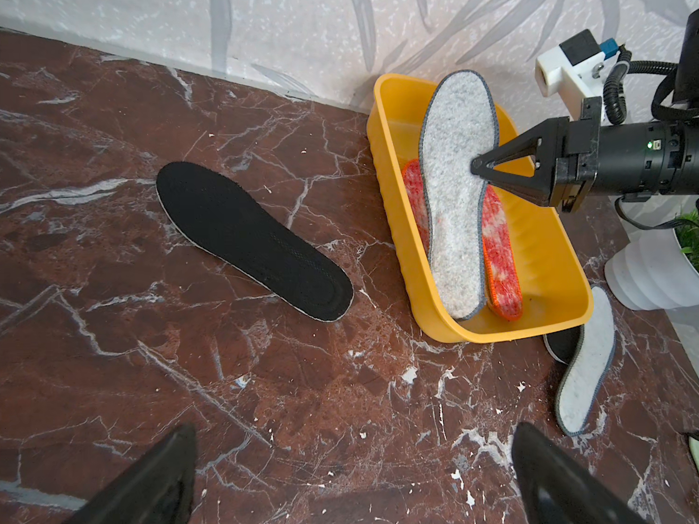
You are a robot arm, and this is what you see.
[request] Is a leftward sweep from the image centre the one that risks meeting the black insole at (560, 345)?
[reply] no
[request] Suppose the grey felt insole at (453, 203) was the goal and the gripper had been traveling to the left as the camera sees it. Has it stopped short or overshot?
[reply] overshot
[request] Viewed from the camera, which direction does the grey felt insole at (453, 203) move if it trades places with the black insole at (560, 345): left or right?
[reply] right
